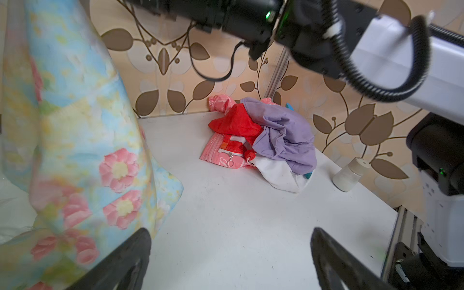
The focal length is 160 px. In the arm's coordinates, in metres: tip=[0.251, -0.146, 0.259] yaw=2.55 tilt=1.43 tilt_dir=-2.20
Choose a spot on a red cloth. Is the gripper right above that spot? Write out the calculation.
Red cloth: at (235, 124)
Spot straight below the gripper: below the picture
Offset right in the picture ≈ 0.060 m
Offset up in the picture ≈ 0.409 m
Picture right, in the arm's axes = (cos(yaw), sin(yaw)) = (cos(2.55), sin(2.55)) = (-0.830, 0.558)
Picture up, in the arm's axes = (-sin(yaw), cos(yaw)) = (-0.558, -0.830)
Move = offset right × picture right + offset up × picture up = 0.060 × (-0.830, 0.558) + 0.409 × (-0.558, -0.830) = (-0.278, -0.306) m
New position = tip + move = (0.251, -0.146) + (-0.278, -0.306) = (-0.027, -0.452) m
Length of the move = √((-0.278)² + (-0.306)²) = 0.413 m
Lined up (within 0.02 m)? 0.413 ≥ 0.02, so no
